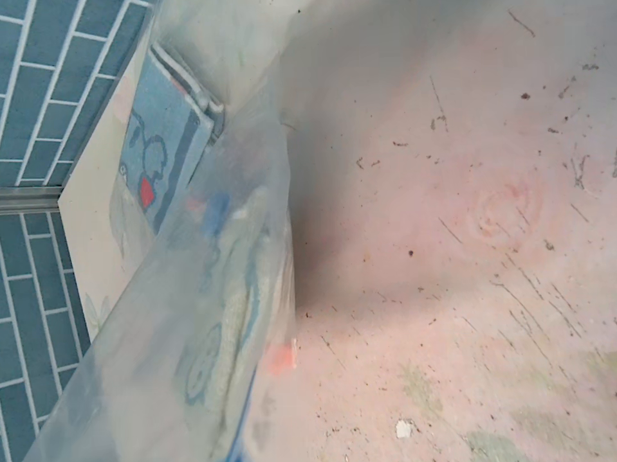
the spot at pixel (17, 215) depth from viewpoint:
0.73 m.
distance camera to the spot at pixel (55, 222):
0.76 m.
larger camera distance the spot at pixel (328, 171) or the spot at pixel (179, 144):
The spot at pixel (179, 144).
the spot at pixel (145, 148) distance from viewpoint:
0.49 m.
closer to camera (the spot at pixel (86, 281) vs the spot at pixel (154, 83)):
The spot at pixel (154, 83).
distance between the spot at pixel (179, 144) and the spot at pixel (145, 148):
0.08 m.
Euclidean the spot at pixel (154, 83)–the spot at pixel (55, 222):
0.44 m.
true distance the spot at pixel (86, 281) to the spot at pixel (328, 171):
0.53 m.
